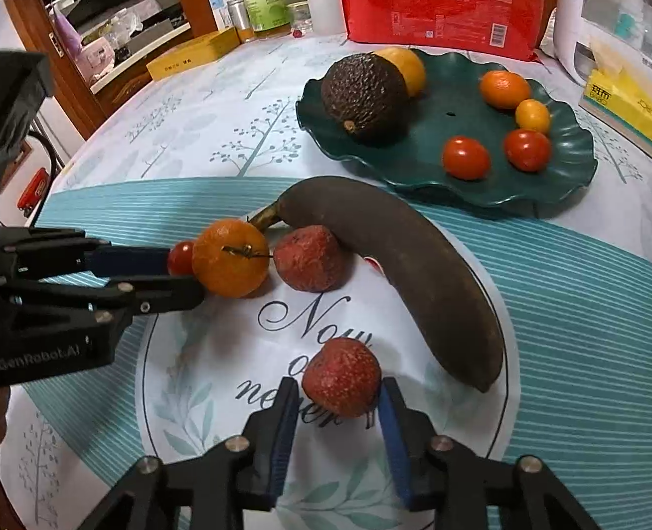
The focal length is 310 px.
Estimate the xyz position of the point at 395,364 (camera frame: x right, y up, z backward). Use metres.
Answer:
(0.031, -0.044, -0.127)

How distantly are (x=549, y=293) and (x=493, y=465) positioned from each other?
111 millimetres

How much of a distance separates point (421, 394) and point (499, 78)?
25.6 cm

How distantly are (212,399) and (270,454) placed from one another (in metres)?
0.08

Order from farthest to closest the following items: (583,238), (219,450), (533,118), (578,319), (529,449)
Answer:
(533,118)
(583,238)
(578,319)
(529,449)
(219,450)

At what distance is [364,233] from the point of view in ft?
0.45

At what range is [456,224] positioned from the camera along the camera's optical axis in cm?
16.3

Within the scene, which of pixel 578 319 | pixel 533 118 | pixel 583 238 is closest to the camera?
pixel 578 319

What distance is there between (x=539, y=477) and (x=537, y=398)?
7.4 cm

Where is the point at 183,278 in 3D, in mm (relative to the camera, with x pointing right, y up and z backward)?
(-72, -5, -142)

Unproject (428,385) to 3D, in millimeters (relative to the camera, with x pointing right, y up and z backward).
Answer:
(45, -51, -119)

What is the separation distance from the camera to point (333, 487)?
102 mm

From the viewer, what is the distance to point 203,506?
0.05 m

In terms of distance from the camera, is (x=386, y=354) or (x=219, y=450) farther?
(x=386, y=354)

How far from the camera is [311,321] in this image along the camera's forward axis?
0.477 feet

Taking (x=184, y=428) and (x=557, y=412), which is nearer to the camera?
(x=557, y=412)

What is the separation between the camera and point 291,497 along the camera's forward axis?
0.334ft

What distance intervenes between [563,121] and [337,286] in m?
0.24

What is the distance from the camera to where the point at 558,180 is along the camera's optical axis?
5.99 inches

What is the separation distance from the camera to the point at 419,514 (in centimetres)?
8.9

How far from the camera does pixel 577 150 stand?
0.524 ft

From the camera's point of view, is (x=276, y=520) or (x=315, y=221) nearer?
(x=276, y=520)

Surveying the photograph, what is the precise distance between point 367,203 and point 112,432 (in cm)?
19.3
